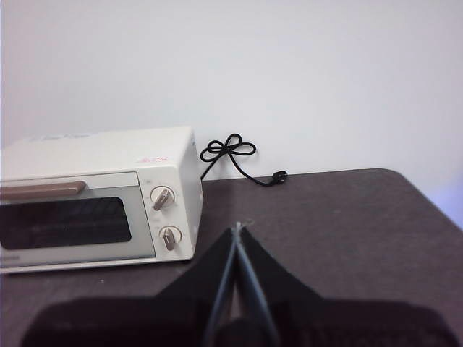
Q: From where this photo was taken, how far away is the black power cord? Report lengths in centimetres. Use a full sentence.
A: From the lens, the black power cord is about 85.1 cm away.
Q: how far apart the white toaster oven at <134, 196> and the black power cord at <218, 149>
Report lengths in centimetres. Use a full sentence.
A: distance from the white toaster oven at <134, 196> to the black power cord at <218, 149> is roughly 37.3 cm
